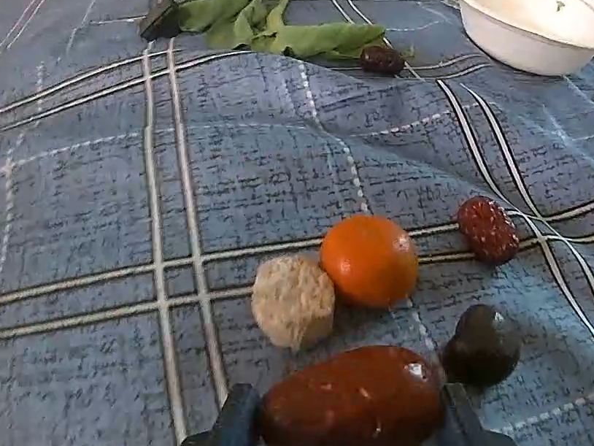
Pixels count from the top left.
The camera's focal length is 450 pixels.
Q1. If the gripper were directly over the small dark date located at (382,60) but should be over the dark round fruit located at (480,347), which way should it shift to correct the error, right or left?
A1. Right

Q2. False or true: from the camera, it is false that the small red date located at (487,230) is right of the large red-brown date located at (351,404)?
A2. False

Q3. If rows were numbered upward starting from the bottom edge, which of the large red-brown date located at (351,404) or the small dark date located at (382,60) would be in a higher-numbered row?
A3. The small dark date

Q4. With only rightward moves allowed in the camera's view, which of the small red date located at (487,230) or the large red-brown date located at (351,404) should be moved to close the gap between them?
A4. The large red-brown date

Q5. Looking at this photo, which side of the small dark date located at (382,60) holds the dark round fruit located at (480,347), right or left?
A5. Right

